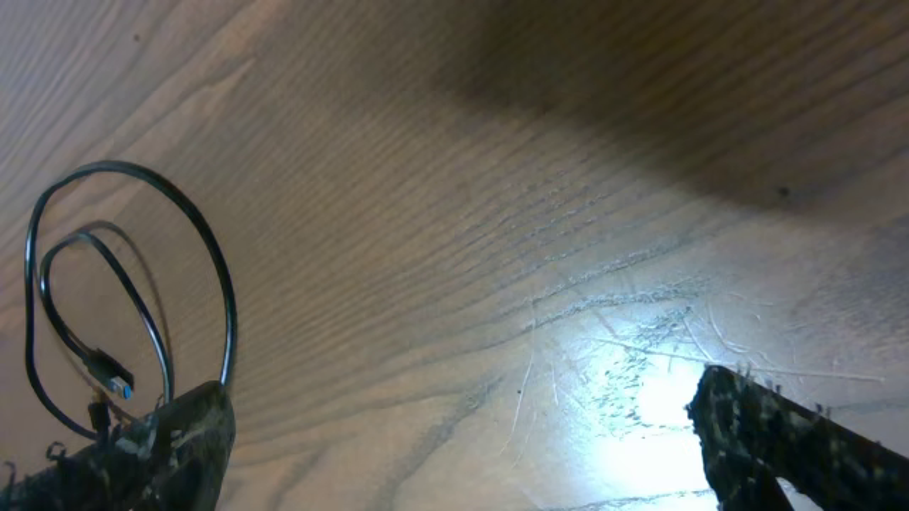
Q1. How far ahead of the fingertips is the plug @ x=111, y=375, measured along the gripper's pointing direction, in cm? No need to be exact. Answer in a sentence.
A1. Along where the gripper points, the separation between its tips and the plug @ x=111, y=375 is 18 cm.

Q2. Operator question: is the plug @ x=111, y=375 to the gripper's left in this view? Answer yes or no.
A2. yes

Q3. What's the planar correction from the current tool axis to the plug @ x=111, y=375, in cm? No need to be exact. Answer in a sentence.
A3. It's 23 cm to the left and 13 cm down in the gripper's frame.

